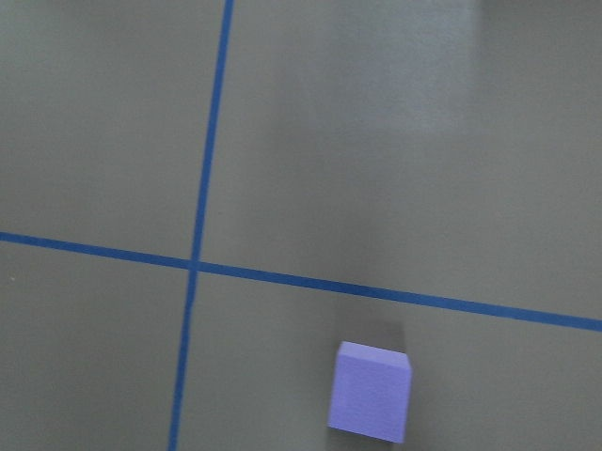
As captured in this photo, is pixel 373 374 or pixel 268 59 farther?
pixel 268 59

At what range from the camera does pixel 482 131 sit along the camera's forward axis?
400mm

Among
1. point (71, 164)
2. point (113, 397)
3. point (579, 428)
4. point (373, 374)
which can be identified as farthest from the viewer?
point (71, 164)

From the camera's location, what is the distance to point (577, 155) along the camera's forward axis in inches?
15.14

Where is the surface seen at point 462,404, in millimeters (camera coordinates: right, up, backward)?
(143, -161, -385)

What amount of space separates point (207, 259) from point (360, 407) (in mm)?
201

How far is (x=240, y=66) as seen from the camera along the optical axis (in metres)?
0.445

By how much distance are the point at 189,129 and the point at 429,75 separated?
24.4 cm

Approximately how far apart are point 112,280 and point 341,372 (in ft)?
0.849

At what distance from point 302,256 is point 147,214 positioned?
0.169m

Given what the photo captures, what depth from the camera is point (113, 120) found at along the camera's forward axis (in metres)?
0.465

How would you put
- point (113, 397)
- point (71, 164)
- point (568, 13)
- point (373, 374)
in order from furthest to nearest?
1. point (71, 164)
2. point (113, 397)
3. point (568, 13)
4. point (373, 374)

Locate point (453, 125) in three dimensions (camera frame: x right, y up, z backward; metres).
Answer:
(0.142, 0.092, -0.405)

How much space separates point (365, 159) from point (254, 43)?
0.167 m

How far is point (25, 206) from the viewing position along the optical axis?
47.5 centimetres

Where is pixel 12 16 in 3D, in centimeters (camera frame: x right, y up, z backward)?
(-33.3, 24.0, -49.7)

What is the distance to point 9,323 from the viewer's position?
0.467m

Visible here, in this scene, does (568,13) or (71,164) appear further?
(71,164)

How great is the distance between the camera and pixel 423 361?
1.290 feet

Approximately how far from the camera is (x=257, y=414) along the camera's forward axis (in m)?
0.414

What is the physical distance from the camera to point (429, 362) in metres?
0.392

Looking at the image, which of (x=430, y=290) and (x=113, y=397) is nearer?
(x=430, y=290)

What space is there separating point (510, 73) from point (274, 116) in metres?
0.225
